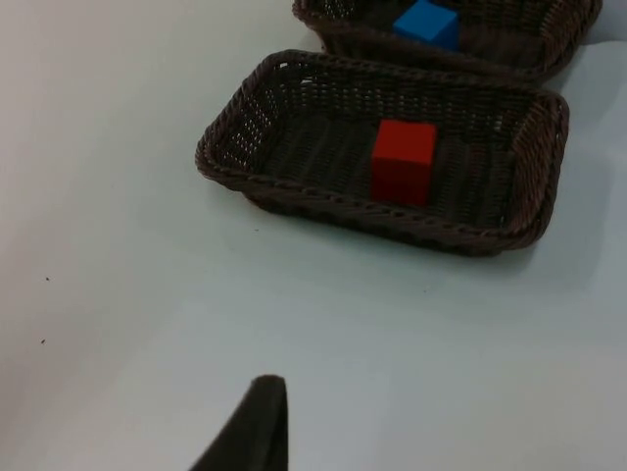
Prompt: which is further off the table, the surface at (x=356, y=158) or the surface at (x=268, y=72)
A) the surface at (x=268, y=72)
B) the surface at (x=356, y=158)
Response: A

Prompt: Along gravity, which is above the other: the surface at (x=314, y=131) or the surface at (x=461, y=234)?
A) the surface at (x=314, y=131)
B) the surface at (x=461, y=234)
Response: B

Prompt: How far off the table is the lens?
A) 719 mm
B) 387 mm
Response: B

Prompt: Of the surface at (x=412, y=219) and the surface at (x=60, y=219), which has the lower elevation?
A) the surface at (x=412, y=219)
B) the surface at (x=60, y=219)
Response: B

